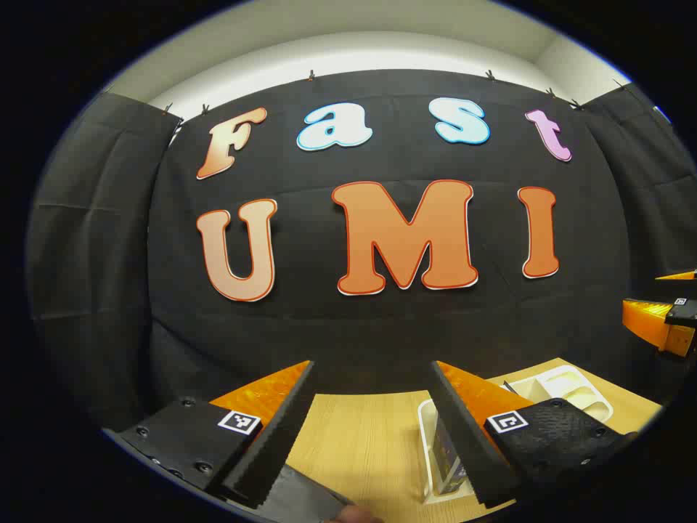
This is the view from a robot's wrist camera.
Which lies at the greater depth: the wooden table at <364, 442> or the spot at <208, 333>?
spot at <208, 333>
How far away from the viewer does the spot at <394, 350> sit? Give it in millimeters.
619
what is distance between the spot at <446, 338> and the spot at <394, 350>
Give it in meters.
0.157
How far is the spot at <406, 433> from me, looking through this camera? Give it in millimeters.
417
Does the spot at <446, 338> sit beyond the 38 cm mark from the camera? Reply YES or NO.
YES
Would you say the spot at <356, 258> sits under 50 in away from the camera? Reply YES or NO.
YES
